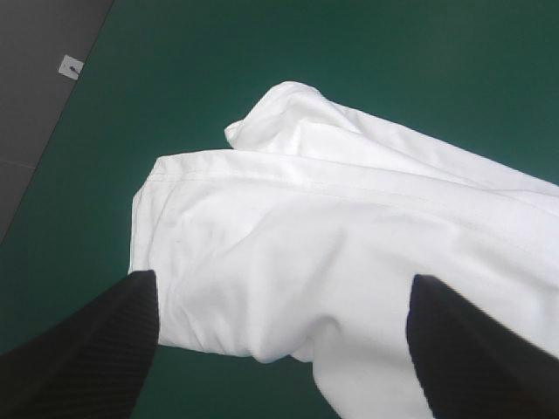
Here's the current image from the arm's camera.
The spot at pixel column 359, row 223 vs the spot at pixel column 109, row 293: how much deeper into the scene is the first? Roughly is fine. roughly 155 mm
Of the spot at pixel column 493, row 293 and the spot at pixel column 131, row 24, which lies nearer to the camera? the spot at pixel column 493, row 293
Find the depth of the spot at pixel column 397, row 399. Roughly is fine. roughly 224 mm
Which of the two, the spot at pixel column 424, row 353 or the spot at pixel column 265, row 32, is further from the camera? the spot at pixel column 265, row 32
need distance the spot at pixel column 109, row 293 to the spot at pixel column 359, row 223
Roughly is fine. roughly 178 mm
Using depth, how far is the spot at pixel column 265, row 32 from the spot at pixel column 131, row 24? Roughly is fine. roughly 217 mm
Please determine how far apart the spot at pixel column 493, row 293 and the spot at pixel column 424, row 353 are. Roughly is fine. roughly 126 mm
